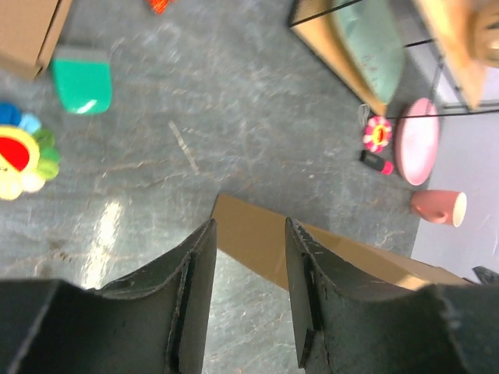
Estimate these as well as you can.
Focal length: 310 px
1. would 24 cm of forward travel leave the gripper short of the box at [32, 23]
no
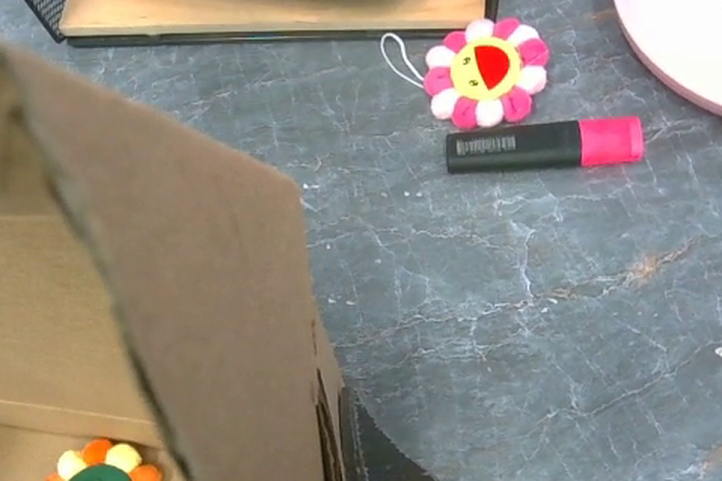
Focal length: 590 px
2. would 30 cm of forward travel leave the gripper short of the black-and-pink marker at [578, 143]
no
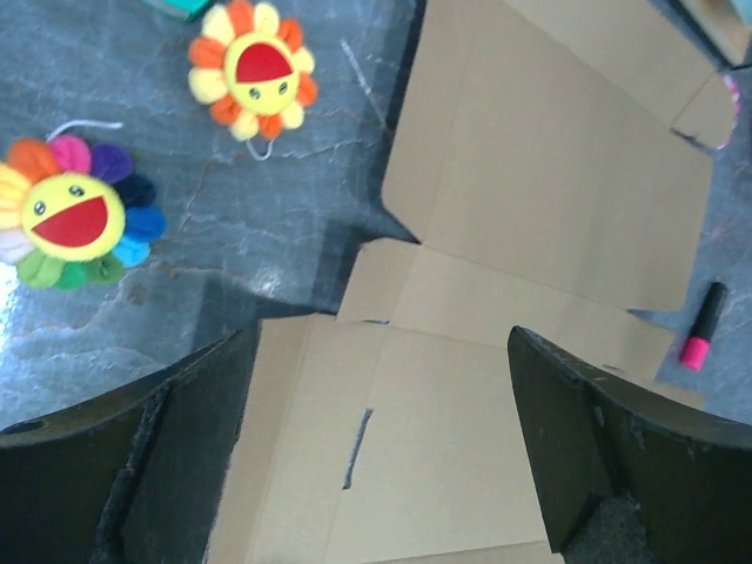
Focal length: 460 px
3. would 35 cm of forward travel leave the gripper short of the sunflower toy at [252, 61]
no
